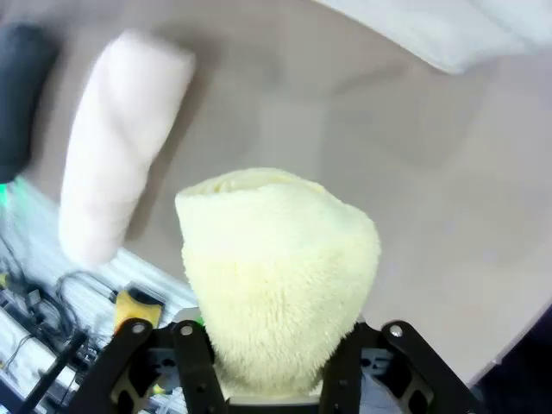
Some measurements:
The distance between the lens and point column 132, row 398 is 83 mm.
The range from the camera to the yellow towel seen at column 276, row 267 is 86 mm.
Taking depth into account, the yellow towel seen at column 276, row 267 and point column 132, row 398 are 66 mm apart.
